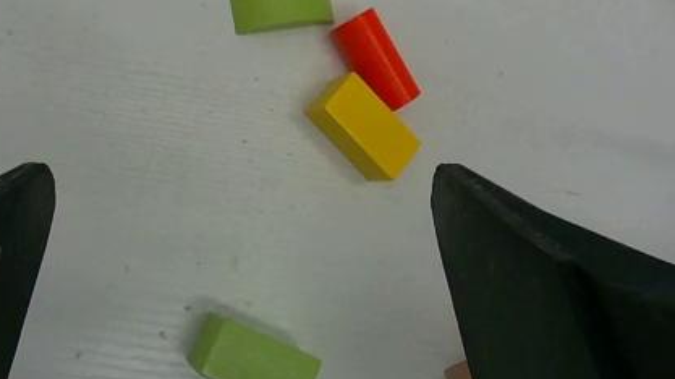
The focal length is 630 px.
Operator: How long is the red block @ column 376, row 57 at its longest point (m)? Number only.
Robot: 0.051
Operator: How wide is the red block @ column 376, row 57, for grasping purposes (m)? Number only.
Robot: 0.022
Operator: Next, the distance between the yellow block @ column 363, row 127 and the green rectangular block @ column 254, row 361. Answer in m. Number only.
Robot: 0.116
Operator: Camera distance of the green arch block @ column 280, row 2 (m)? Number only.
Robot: 0.304
